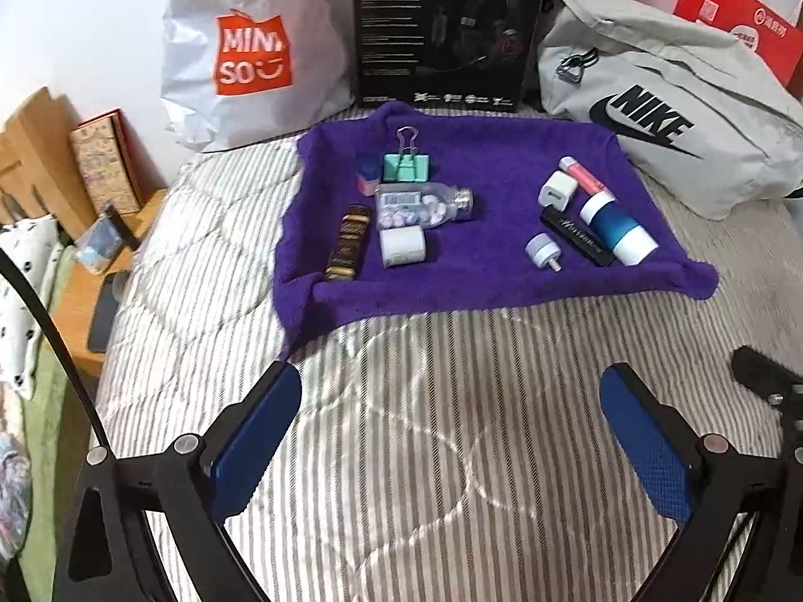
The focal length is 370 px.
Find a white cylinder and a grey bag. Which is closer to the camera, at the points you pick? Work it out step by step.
White cylinder: at (402, 246), depth ≈ 27.7 cm
Grey bag: at (683, 114), depth ≈ 32.1 cm
Depths: 27.7 < 32.1
Answer: white cylinder
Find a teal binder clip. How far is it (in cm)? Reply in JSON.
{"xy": [405, 165], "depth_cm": 34.4}
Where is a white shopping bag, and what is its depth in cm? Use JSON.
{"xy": [245, 42], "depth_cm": 26.4}
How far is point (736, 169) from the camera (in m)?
0.305
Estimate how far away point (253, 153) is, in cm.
37.6
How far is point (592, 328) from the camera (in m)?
0.278
